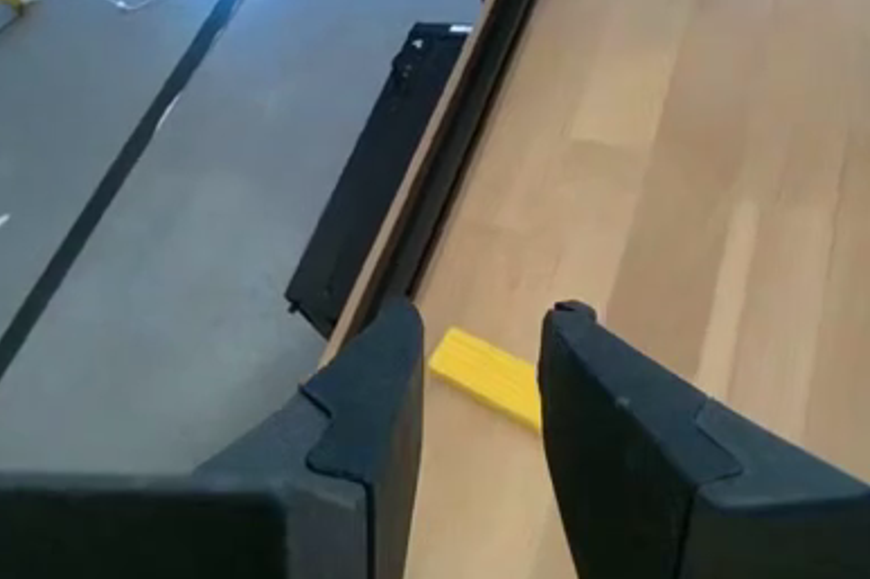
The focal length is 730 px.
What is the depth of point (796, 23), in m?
0.427
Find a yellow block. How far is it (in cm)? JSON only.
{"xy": [481, 375], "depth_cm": 35.1}
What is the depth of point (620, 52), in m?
0.454
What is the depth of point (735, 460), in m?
0.062
